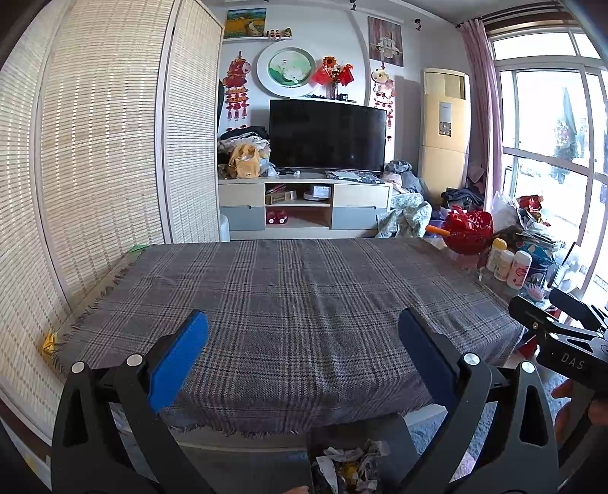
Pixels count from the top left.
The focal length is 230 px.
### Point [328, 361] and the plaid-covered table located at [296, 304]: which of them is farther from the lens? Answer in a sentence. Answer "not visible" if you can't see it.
That's the plaid-covered table located at [296, 304].

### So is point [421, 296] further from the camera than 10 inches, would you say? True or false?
true

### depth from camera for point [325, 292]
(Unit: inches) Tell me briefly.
18.7 inches, roughly.

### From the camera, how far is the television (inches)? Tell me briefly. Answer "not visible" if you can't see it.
Close to 74.1 inches.

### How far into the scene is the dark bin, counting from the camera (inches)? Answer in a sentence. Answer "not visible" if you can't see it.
I'd say 11.9 inches.

